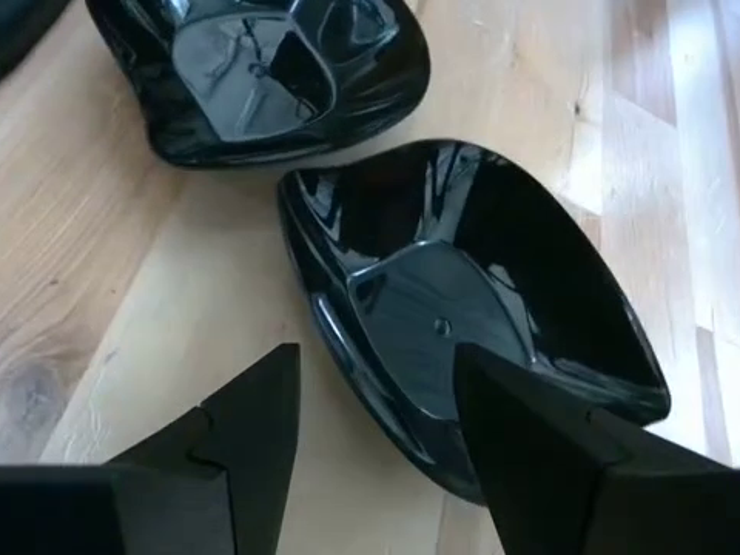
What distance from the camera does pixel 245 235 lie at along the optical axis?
0.129 metres

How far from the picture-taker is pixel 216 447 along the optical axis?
0.200 feet

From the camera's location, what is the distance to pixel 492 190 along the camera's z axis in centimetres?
15.0

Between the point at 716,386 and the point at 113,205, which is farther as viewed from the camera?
the point at 716,386

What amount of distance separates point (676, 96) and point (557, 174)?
0.112m

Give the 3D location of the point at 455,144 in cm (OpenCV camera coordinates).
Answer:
(2.4, -3.8, 14.6)

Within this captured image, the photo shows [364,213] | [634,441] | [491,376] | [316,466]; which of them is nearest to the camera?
[634,441]

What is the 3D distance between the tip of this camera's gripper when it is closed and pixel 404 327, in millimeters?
27

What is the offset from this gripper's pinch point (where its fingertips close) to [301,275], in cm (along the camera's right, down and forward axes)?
(-1.9, -2.1, 0.7)

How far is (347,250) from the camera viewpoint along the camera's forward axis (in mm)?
135

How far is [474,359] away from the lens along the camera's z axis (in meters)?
0.098

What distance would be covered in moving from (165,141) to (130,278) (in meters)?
0.034

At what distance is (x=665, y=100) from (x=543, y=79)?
77 mm

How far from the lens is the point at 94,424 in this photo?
9.9 centimetres

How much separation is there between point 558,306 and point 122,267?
0.117 m

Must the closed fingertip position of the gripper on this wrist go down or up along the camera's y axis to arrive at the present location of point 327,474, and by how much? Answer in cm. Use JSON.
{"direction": "down", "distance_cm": 2.5}

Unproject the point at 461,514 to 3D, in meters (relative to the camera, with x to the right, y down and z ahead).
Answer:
(0.022, 0.058, 0.124)

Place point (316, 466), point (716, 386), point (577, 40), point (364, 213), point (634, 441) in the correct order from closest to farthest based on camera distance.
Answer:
point (634, 441)
point (316, 466)
point (364, 213)
point (716, 386)
point (577, 40)

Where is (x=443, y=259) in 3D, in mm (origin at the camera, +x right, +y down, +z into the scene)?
(21, -5, 147)

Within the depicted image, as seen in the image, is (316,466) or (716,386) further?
(716,386)

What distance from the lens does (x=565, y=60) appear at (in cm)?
22.5

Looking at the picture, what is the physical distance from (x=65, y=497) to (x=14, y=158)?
0.358ft

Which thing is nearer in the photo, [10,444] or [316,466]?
[10,444]

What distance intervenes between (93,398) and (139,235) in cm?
4.0

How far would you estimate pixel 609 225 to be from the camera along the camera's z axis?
192 millimetres

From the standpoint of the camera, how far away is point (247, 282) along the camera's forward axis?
12.4 centimetres

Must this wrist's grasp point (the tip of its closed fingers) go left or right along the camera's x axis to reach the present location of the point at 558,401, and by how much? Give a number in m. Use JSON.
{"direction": "right", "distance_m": 0.027}
